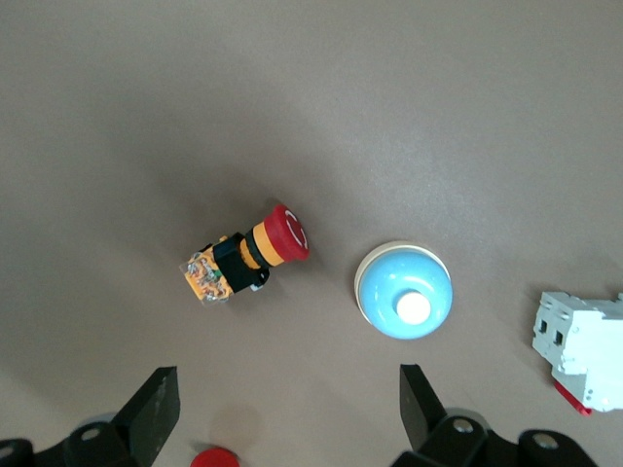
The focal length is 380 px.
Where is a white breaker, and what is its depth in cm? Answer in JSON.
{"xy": [584, 355], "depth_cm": 23.3}
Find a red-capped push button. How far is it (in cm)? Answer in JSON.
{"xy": [248, 257], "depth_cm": 23.6}
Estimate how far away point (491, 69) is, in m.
0.234
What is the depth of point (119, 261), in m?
0.267
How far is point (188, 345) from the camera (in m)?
0.278
